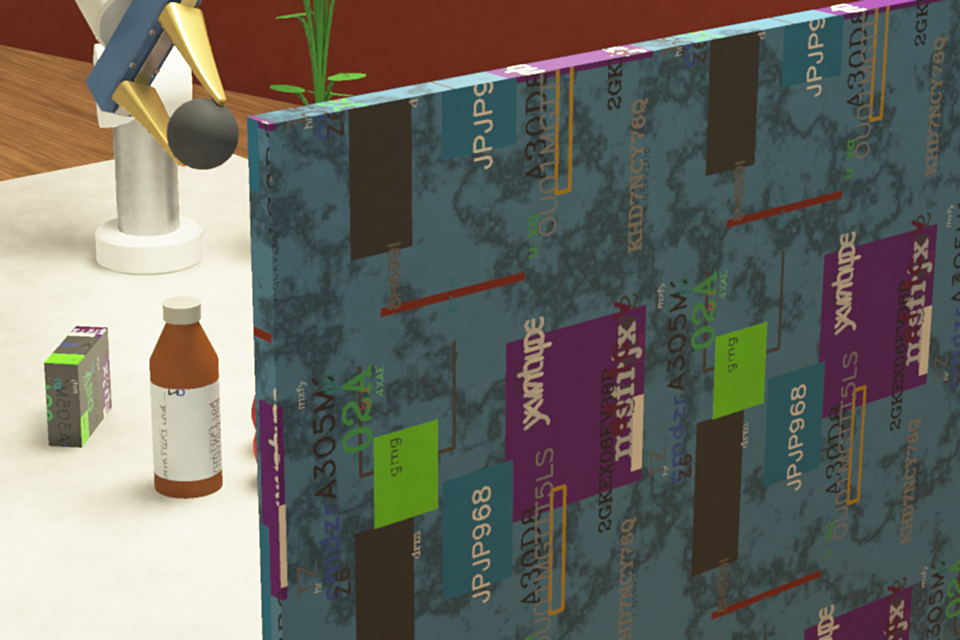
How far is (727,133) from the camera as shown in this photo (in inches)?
57.03

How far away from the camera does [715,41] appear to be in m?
1.42

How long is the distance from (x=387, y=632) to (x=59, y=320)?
985 millimetres

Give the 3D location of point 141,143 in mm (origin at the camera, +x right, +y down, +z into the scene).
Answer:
(-334, -174, 2384)

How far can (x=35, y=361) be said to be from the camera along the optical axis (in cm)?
217.5

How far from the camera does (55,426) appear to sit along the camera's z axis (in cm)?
197.9

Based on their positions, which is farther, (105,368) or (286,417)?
(105,368)

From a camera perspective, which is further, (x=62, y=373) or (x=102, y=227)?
(x=102, y=227)

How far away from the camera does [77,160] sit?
17.737ft

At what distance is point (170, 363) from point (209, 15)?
4.24m

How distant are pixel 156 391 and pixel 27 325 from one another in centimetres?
44.2

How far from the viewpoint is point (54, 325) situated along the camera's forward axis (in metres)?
2.27

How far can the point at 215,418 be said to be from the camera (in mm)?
1879

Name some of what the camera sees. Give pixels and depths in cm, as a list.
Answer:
- bottle (185, 404): 185.9 cm
- box (78, 386): 196.4 cm

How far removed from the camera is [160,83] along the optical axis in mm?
2360

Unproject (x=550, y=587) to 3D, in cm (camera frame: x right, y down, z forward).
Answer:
(4.2, 16.1, 145.2)

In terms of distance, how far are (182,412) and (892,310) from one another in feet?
1.88

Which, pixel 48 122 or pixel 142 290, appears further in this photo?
pixel 48 122
